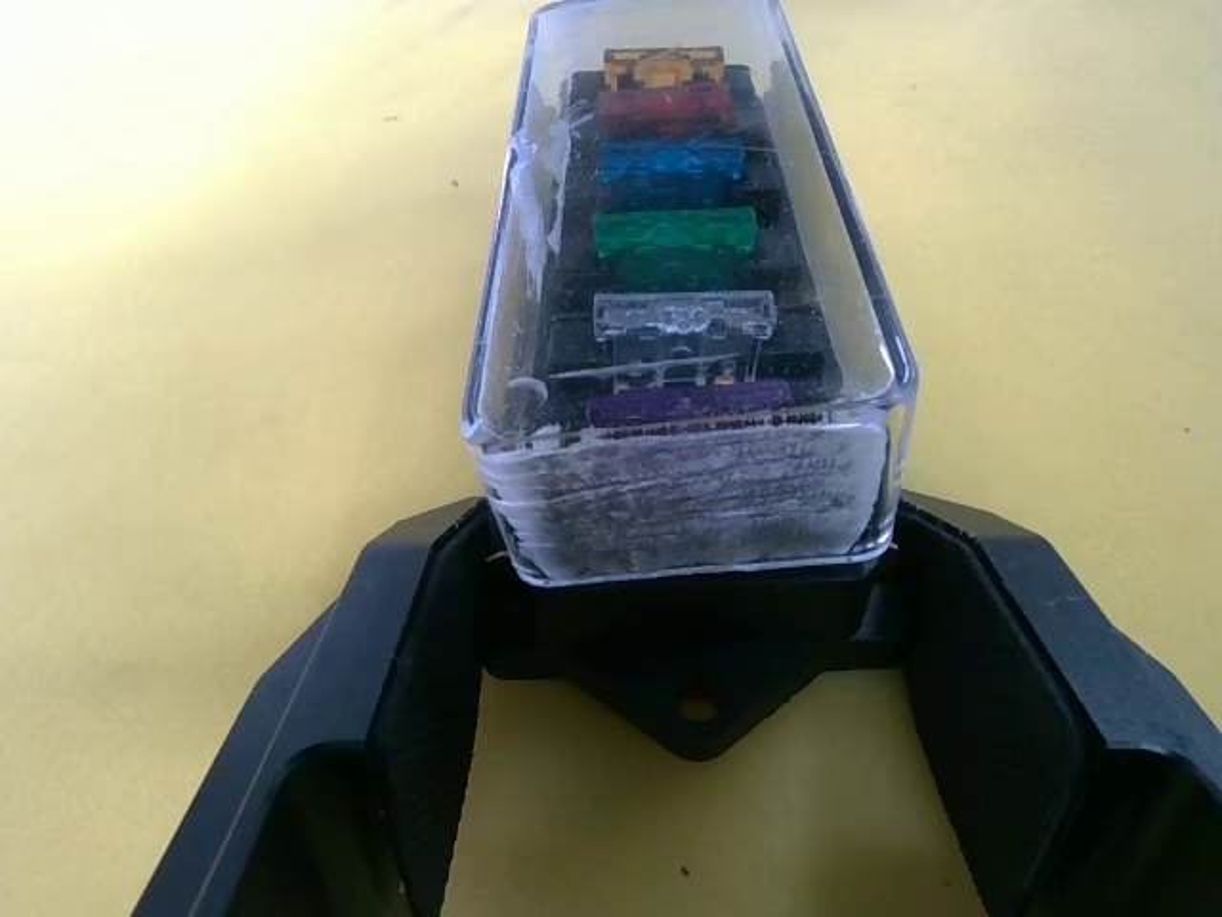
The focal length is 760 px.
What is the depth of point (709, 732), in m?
0.082
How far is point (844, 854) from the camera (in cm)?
8.3
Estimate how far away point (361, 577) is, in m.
0.071
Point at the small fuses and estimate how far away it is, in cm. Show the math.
Position in the image: (673, 232)
Opposite edges: (596, 236), (754, 229)
Apparent size = √((754 − 596)² + (236 − 229)²) = 158 px
Physical size ≈ 2.0 cm
Distance = focal length × physical size / apparent size = 760 × 2.0 / 158 = 9.6 cm
